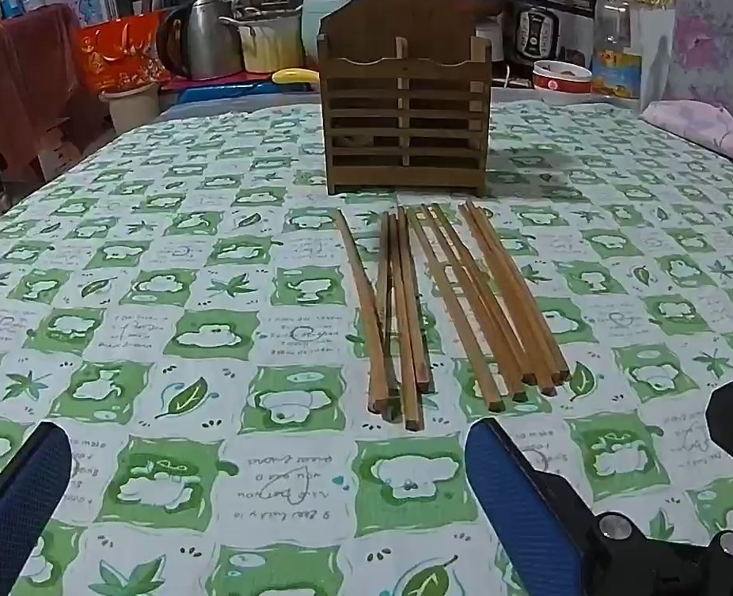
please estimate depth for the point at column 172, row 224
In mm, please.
362mm
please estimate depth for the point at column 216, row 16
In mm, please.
1004mm
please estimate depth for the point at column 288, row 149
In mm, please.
529mm
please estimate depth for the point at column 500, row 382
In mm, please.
224mm
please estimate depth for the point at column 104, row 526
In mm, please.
143mm
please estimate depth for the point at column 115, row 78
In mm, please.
1808mm
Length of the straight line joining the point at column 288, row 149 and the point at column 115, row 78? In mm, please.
1820mm
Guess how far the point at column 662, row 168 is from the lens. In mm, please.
515mm
